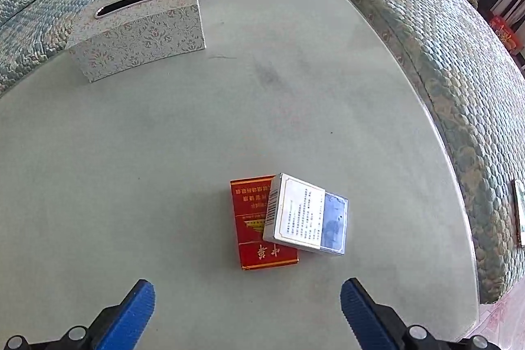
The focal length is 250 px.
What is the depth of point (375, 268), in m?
0.26
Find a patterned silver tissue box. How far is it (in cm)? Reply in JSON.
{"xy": [149, 22], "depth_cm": 22.5}
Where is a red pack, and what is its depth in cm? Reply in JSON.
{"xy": [257, 253], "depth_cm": 23.7}
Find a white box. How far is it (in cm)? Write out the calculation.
Pixel: (305, 216)
Endpoints: (302, 249), (313, 184)
Apparent size = sqrt((313 - 302)**2 + (249 - 184)**2) = 66 px
Actual size ~ 6.2 cm
Depth = focal length * actual size / apparent size = 250 * 6.2 / 66 = 23.5 cm
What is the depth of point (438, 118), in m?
0.41
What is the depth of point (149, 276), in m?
0.26
